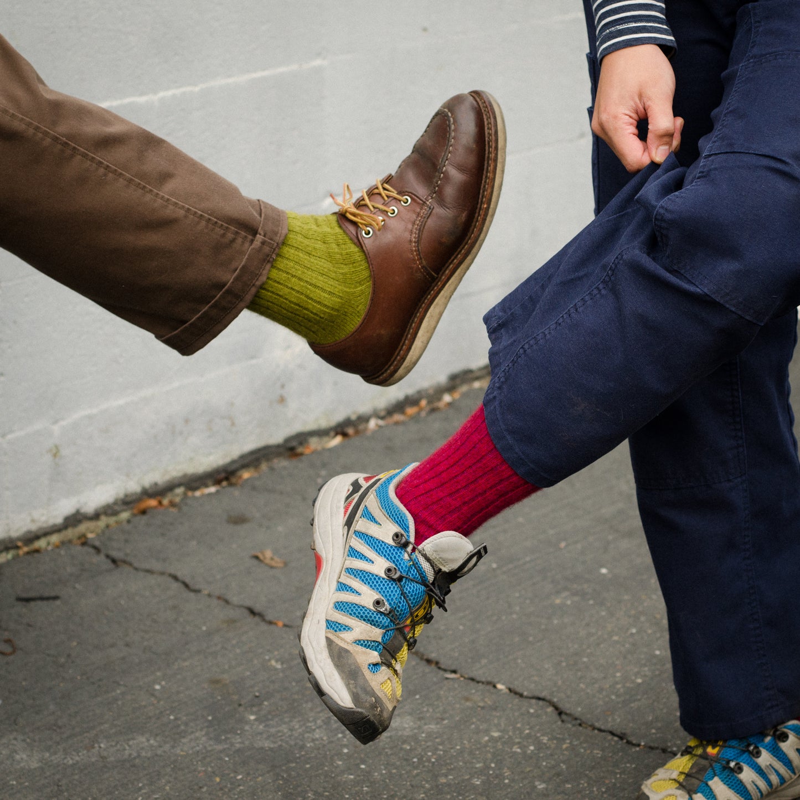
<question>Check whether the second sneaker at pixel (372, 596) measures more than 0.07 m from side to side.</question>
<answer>yes</answer>
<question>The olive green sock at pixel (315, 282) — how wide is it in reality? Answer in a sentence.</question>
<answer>From the image, the width of the olive green sock at pixel (315, 282) is estimated at 0.10 m.</answer>
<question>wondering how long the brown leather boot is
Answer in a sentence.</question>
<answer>The longest visible dimension of the brown leather boot is 0.30 m.</answer>
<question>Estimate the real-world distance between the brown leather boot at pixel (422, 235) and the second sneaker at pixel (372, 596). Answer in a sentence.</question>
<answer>The distance of the brown leather boot at pixel (422, 235) from the second sneaker at pixel (372, 596) is about 0.36 m.</answer>
